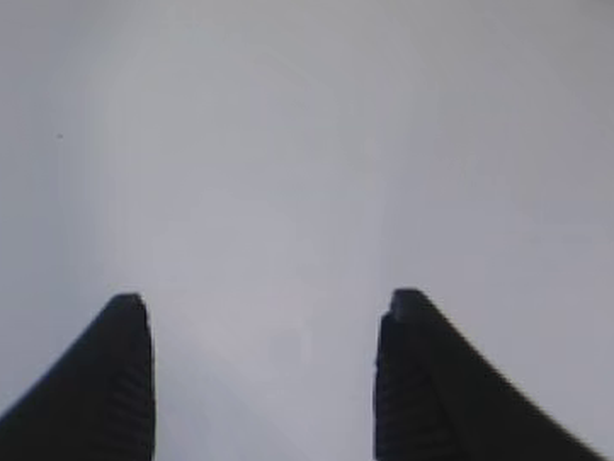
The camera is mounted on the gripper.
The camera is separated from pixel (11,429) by 3.3 inches.
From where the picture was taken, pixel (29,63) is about 10.7 inches away.
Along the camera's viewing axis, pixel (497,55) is 11.5 inches out.
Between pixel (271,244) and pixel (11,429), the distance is 8.5 inches.
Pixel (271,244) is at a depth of 11.7 inches.
